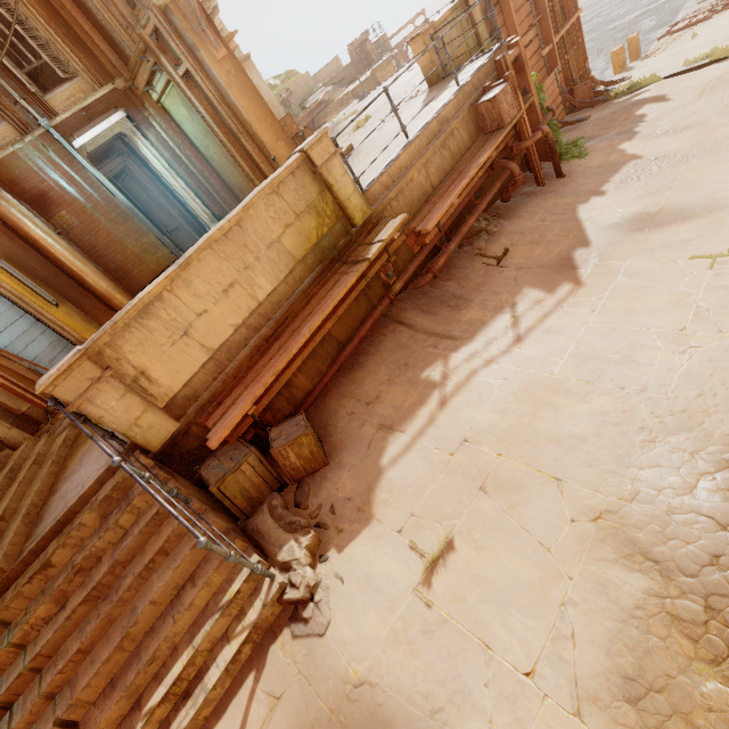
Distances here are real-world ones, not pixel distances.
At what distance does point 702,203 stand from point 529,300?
11.1 feet

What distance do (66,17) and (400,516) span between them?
13.8m

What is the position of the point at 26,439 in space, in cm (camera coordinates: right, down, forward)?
(-646, 143, 697)

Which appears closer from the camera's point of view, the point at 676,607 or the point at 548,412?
the point at 676,607

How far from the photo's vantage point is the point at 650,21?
1001 inches

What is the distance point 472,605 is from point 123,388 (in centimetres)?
453

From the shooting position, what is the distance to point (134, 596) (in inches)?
156

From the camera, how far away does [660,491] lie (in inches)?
125

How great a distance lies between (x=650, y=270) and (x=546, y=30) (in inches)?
464

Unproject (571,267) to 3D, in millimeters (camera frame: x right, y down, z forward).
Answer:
(3636, -1713, 6410)

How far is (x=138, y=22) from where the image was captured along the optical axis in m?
8.31

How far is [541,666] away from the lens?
9.04 feet

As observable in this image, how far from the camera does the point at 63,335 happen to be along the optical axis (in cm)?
949

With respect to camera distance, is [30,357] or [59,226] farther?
[59,226]

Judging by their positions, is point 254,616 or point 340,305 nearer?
point 254,616

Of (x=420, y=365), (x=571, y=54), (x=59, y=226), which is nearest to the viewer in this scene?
(x=420, y=365)

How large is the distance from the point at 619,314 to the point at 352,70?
34287 millimetres

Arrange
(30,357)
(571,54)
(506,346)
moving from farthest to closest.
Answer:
(571,54) → (30,357) → (506,346)

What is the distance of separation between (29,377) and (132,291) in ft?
12.2

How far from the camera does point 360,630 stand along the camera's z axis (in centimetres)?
334

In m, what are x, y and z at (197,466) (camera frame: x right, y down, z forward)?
(-2.28, 1.39, 4.98)

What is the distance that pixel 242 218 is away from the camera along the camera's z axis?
5262mm

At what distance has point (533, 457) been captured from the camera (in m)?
3.97
